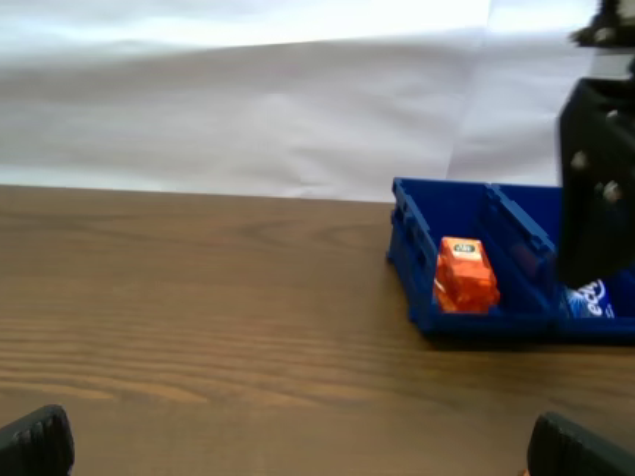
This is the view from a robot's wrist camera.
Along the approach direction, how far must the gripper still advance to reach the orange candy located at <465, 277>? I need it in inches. 11.2 inches ahead.
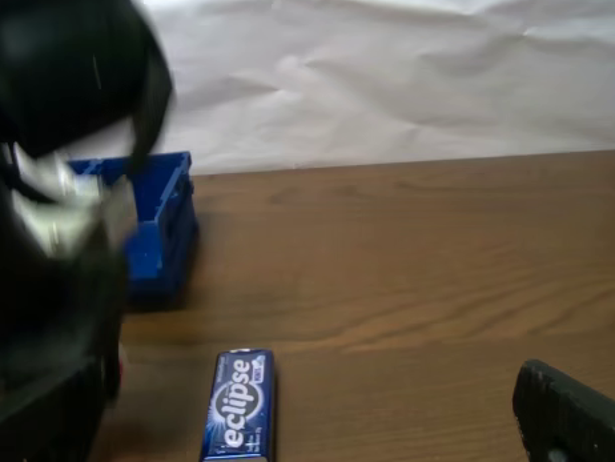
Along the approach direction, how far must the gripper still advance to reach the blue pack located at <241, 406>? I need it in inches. 4.0 inches ahead.
